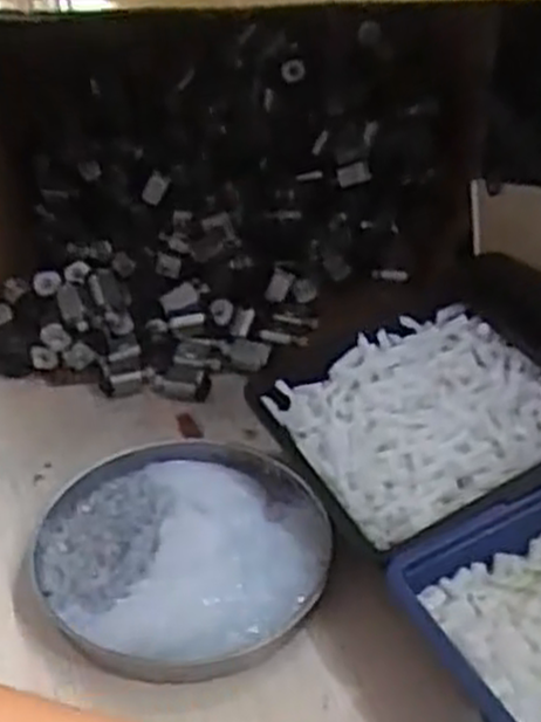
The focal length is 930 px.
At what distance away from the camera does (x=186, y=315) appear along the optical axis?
589 mm

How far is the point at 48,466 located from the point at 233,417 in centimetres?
11.2

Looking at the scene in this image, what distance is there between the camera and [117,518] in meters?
0.490

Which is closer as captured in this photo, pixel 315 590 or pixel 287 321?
pixel 315 590

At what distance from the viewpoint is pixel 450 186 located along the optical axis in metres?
0.607

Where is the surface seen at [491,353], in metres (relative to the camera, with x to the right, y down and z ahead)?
(0.116, -0.003, 0.494)

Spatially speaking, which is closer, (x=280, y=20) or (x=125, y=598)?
(x=125, y=598)

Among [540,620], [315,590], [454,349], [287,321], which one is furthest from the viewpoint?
[287,321]

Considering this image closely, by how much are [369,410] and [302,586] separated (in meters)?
0.101

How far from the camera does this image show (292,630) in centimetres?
42.2

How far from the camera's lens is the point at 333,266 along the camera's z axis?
25.50 inches

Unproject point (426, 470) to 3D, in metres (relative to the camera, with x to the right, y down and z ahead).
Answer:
(0.076, 0.053, 0.449)

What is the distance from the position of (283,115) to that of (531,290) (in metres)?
0.268

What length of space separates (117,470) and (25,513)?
0.179 feet

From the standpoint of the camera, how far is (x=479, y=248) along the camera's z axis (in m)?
0.532

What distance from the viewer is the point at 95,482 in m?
0.502

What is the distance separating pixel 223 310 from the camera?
59.4 cm

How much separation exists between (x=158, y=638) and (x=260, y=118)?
42.4 cm

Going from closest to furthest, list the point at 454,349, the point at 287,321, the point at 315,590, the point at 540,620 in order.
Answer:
the point at 540,620 < the point at 315,590 < the point at 454,349 < the point at 287,321

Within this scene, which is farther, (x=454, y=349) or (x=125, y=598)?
(x=454, y=349)

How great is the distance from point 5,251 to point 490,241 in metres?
0.357

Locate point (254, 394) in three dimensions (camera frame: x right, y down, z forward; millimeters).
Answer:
(-9, 18, 502)

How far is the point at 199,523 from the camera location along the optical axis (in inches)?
18.31
